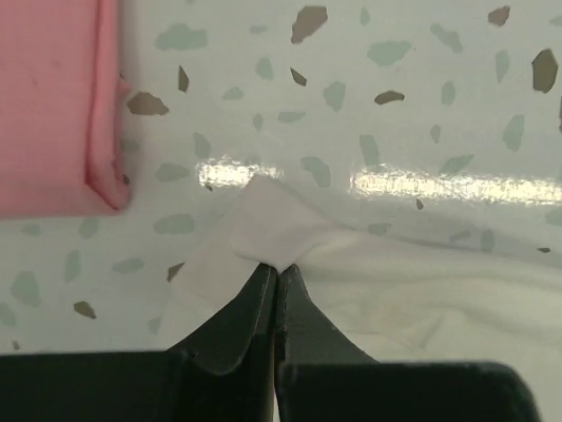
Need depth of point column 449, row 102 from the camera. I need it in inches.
7.6
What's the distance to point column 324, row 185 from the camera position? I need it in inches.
7.9
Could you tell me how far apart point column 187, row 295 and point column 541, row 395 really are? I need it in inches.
7.2
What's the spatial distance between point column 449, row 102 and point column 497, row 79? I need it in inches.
1.0
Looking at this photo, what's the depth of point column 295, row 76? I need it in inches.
7.9
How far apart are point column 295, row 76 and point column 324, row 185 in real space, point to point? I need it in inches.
2.2
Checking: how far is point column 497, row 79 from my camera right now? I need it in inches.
7.5
